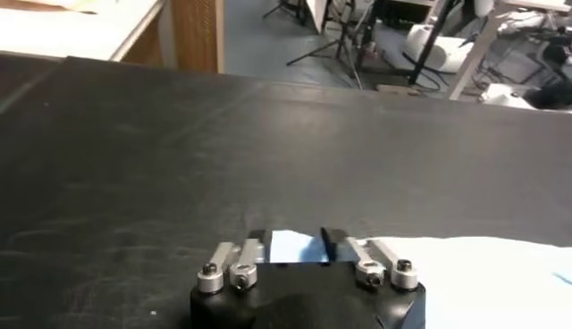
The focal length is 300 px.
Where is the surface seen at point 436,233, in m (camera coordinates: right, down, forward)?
(0.131, 0.059, 0.254)

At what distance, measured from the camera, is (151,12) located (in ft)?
1.971

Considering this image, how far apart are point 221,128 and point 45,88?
0.195 meters

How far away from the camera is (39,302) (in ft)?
0.560

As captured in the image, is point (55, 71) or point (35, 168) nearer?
point (35, 168)

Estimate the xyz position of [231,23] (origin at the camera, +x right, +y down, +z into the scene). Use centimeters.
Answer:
(-50.7, -131.0, 270.1)

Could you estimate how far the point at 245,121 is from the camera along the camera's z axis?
32.4 cm

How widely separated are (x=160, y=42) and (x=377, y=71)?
1892 mm

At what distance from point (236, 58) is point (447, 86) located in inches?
67.84

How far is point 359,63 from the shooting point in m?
2.117

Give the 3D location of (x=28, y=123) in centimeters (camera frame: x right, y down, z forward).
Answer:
(-24.1, -3.9, 27.1)

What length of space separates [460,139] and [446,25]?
2.827 meters

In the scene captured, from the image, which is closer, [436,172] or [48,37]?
[436,172]

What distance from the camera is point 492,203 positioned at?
11.53 inches

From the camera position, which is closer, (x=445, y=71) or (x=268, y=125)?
(x=268, y=125)

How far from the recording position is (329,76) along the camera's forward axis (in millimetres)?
2211

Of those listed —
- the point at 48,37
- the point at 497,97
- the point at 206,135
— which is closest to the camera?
the point at 206,135

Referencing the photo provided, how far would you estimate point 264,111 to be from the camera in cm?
34.3

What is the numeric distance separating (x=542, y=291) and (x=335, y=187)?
0.177m

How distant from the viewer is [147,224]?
0.217 metres

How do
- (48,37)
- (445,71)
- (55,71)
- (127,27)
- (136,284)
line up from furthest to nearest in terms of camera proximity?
(445,71), (127,27), (48,37), (55,71), (136,284)

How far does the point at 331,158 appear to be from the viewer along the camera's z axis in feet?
0.991

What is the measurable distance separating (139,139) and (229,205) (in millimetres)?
115
